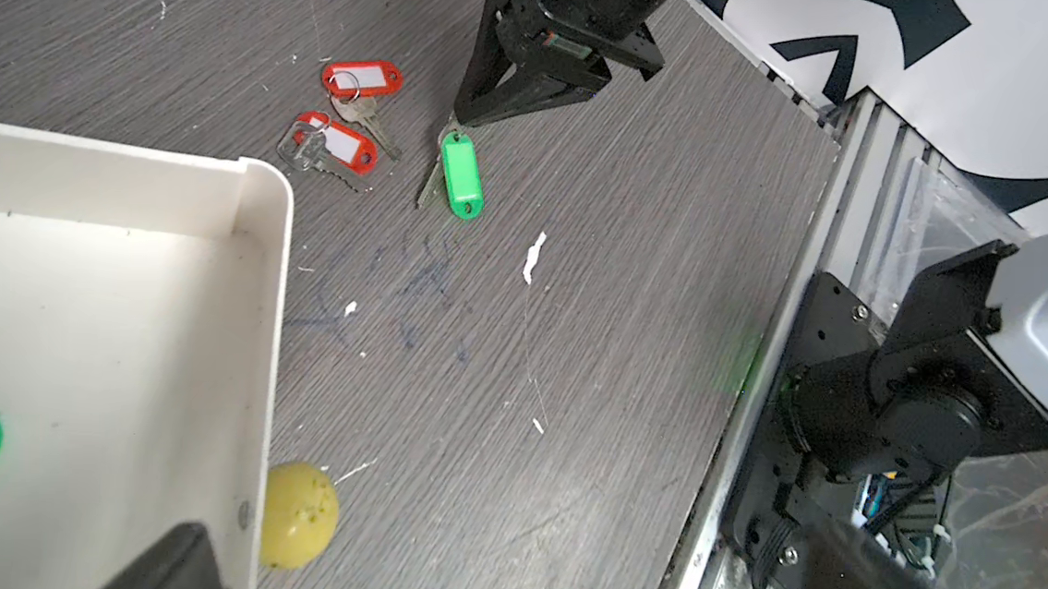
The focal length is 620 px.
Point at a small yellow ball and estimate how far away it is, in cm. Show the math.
Position in the image: (298, 513)
Endpoints: (263, 513), (339, 519)
Apparent span = sqrt((339 - 263)^2 + (519 - 513)^2) = 76 px
Actual span: about 2.2 cm
Distance from the camera = focal length * actual span / apparent span = 620 * 2.2 / 76 = 17.9 cm
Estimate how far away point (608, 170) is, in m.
0.428
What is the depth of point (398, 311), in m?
0.329
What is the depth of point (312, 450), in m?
0.287
